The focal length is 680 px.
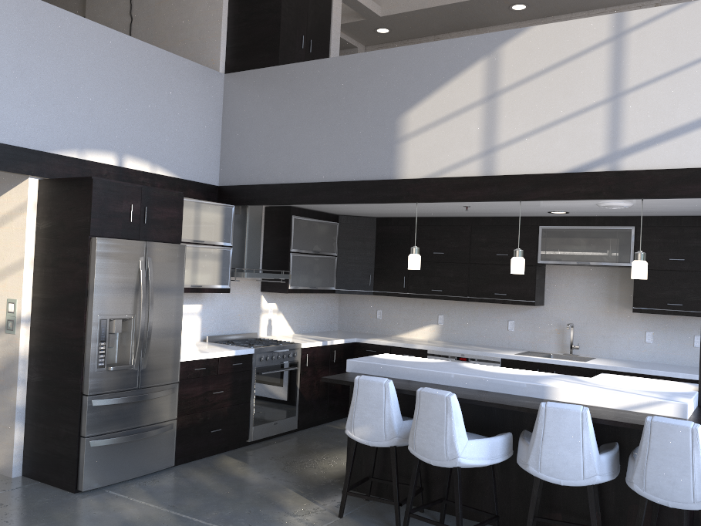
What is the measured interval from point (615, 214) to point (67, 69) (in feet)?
16.2

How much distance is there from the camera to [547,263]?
6.94 m

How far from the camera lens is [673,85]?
458cm

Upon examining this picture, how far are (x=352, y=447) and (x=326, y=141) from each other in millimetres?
2744

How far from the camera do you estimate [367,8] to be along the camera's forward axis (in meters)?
7.72

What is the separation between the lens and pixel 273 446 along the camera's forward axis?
622 cm

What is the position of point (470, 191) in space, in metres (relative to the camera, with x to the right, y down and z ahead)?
(0.91, -0.55, 5.26)

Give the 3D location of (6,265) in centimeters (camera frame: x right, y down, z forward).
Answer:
(-257, 2, 504)

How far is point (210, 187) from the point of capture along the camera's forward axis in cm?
652

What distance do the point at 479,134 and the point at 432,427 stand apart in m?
2.38

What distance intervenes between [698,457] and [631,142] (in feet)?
7.21

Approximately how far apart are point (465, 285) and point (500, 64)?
281cm

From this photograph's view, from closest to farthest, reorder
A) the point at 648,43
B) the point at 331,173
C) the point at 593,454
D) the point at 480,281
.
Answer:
the point at 593,454, the point at 648,43, the point at 331,173, the point at 480,281

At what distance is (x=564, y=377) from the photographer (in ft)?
15.6

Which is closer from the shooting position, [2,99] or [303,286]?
[2,99]

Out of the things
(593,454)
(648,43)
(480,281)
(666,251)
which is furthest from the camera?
(480,281)

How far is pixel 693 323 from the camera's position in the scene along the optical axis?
6.55m

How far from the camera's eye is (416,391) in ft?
14.4

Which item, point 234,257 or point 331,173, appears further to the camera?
point 234,257

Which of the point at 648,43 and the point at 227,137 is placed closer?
the point at 648,43

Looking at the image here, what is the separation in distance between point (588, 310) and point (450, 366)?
266 cm

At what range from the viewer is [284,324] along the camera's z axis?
7.66 metres

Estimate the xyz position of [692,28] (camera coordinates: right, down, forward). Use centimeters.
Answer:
(223, -153, 453)
